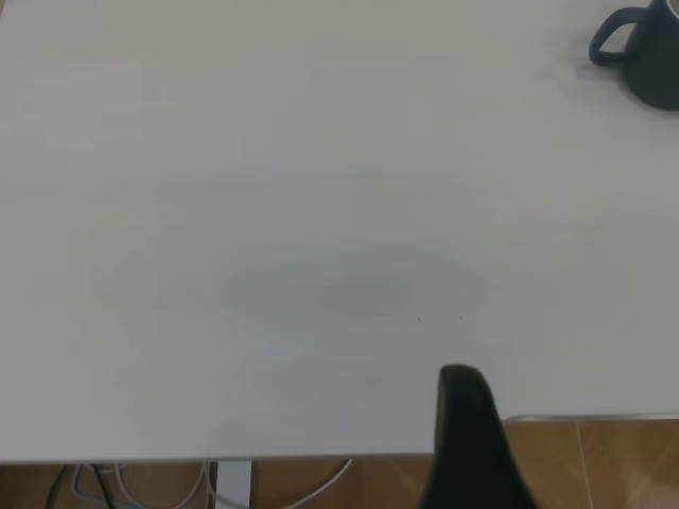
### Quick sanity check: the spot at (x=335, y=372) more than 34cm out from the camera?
Yes.

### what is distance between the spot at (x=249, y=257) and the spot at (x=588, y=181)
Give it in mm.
287mm.

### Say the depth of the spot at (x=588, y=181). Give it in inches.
21.5in.

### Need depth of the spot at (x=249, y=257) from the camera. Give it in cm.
51.6cm.

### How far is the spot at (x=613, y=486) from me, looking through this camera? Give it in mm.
533mm.

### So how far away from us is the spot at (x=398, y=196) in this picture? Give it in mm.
541mm.

